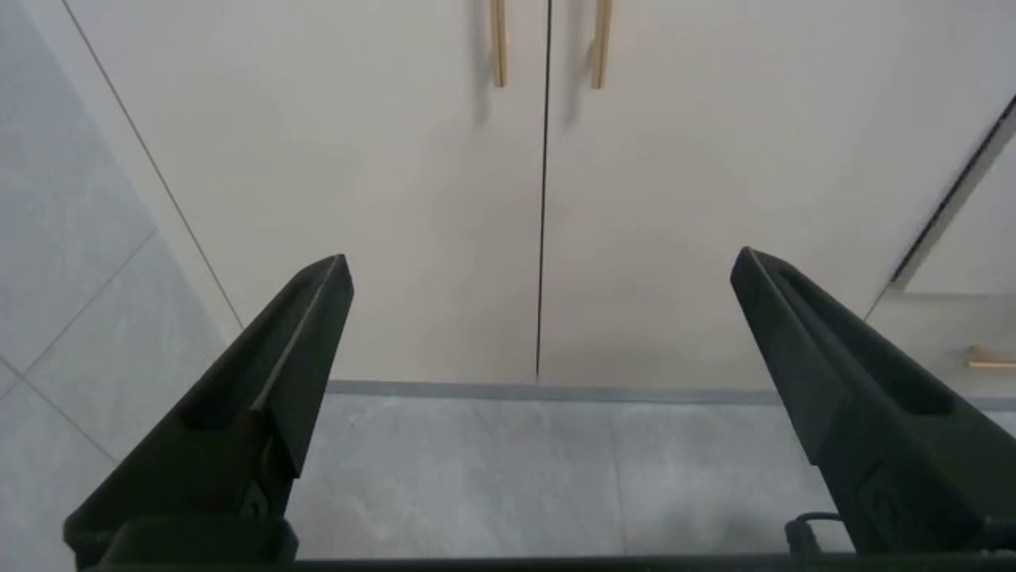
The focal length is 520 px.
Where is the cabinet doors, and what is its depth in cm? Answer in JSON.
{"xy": [667, 189], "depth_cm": 50.2}
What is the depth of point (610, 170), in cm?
49.0
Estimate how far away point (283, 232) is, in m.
0.561
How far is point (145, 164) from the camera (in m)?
0.512
